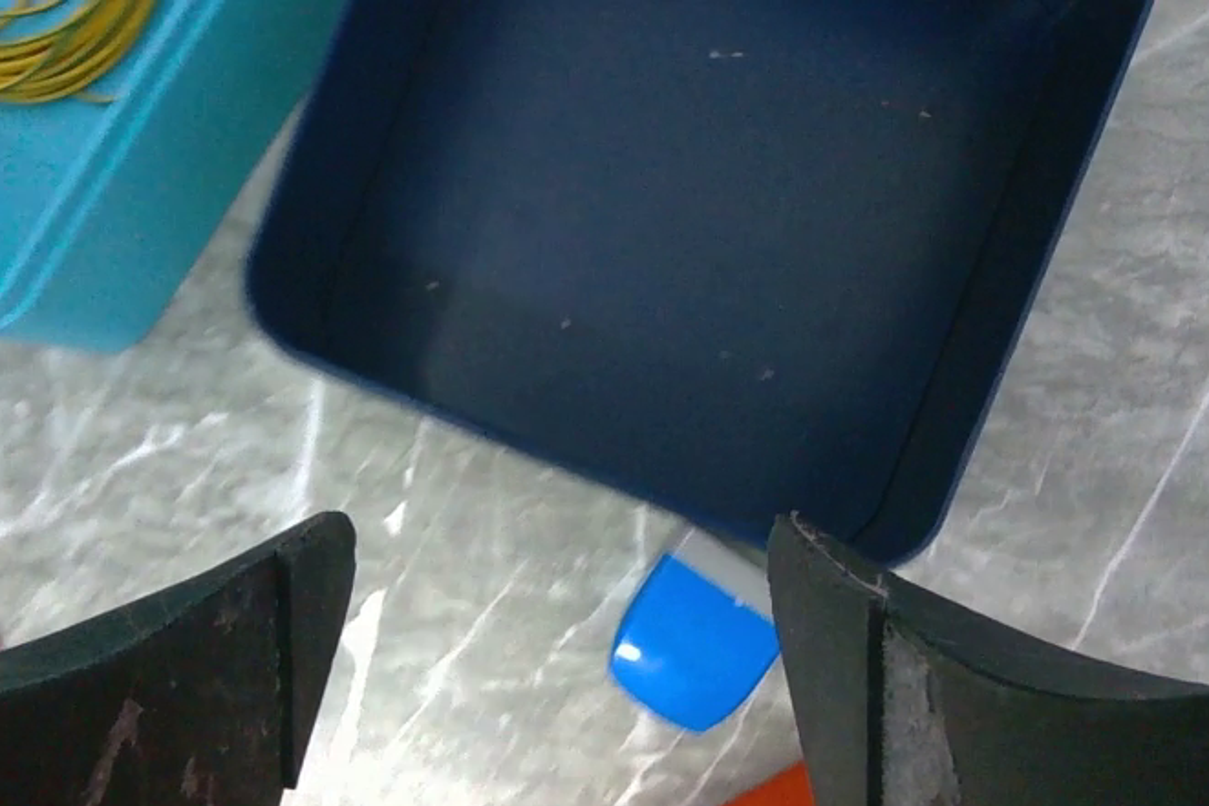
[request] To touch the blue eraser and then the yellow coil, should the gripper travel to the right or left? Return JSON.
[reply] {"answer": "left"}
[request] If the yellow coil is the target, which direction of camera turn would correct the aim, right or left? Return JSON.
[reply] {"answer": "left"}
